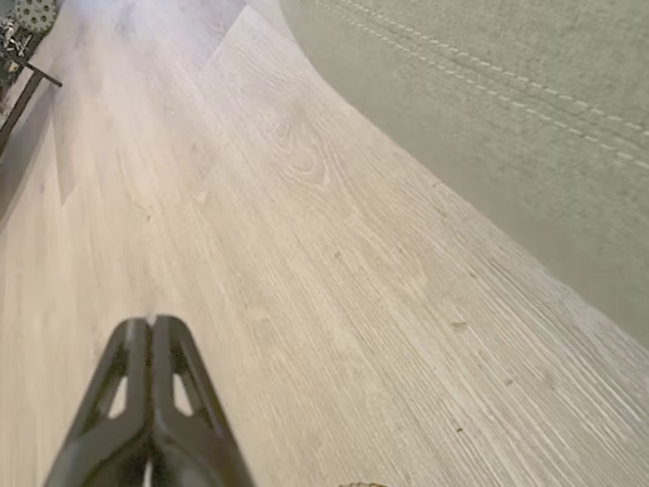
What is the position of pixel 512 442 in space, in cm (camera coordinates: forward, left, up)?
(57.1, -14.6, -16.1)

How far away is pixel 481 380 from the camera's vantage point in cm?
61.1

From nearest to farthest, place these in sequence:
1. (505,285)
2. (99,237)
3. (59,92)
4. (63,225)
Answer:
(505,285), (99,237), (63,225), (59,92)

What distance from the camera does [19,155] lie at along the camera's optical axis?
92.43 inches

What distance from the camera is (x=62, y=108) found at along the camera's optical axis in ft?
6.876

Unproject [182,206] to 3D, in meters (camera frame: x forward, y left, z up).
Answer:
(1.138, 0.254, 0.066)

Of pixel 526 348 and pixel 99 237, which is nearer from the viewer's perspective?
pixel 526 348

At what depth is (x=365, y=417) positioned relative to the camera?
0.677 m

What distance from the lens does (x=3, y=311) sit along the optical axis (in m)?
1.714

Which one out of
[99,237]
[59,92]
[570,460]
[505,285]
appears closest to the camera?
[570,460]

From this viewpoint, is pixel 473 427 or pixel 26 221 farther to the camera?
pixel 26 221

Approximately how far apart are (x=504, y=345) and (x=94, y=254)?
100.8cm

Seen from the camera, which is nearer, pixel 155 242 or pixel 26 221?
pixel 155 242

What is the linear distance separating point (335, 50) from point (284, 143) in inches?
24.37

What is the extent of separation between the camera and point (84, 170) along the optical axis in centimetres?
165.4

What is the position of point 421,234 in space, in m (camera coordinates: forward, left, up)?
(0.722, -0.097, 0.009)

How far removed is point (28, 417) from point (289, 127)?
877 millimetres

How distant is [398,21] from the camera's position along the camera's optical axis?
30.3 centimetres

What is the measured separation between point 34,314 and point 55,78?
1245 mm

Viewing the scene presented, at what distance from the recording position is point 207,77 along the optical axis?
4.226 feet

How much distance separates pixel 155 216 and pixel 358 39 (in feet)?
3.105

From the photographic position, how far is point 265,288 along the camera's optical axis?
871 mm

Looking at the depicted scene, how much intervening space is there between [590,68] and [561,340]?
0.397 metres
